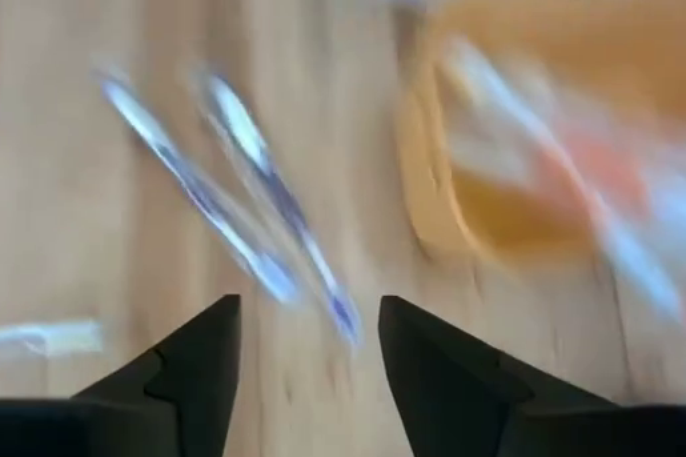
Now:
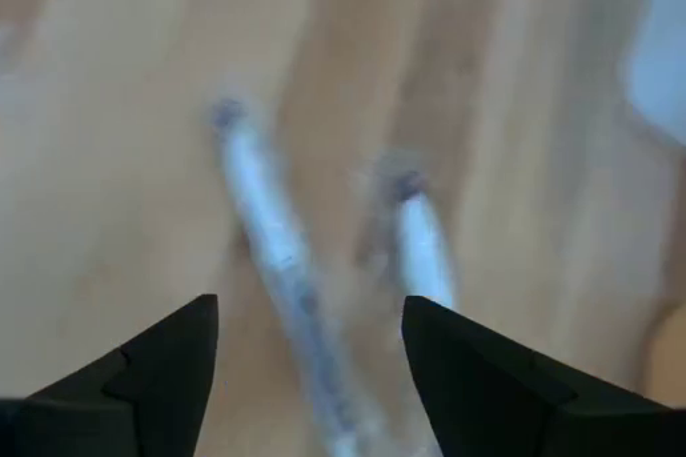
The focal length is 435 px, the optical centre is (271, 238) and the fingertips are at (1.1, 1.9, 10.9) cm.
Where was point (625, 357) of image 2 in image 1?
[381, 143]
